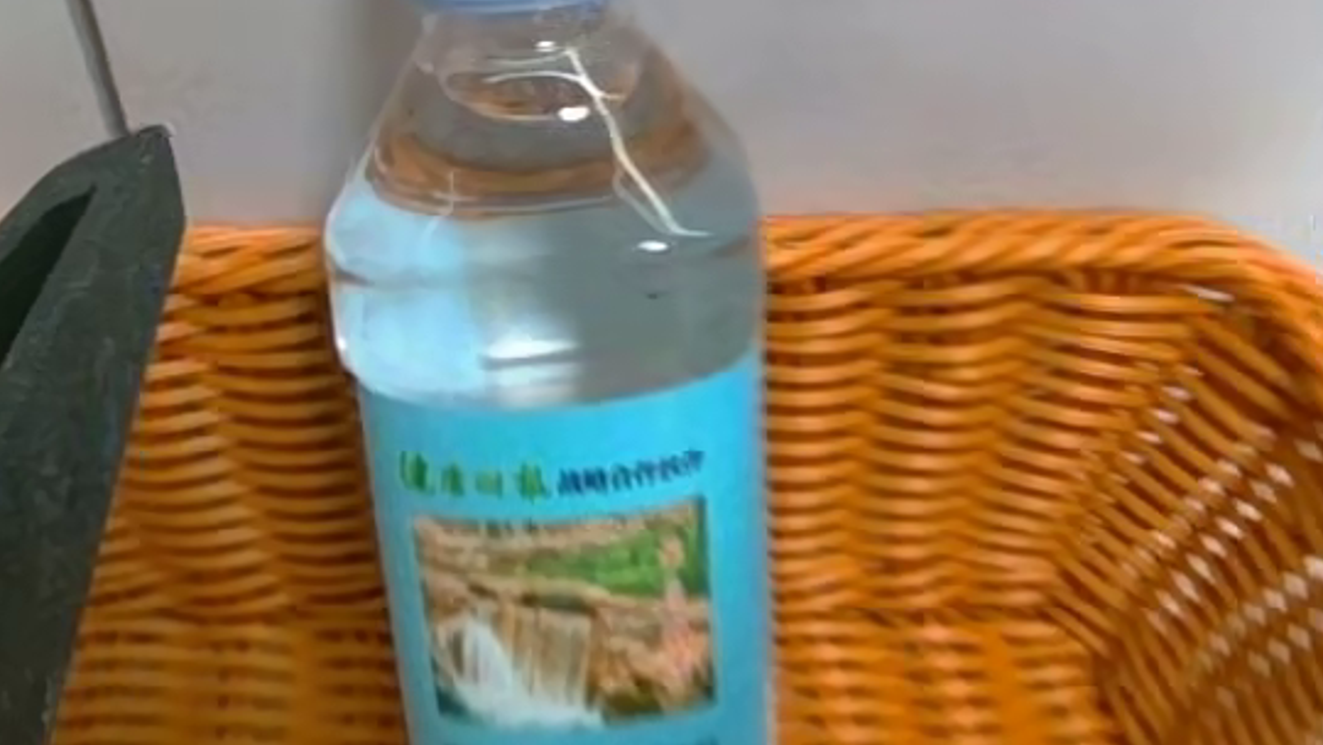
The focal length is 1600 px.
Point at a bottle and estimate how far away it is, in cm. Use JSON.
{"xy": [550, 214], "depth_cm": 21.7}
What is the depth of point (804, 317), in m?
0.290
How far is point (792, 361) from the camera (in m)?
0.296
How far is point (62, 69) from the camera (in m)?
0.272
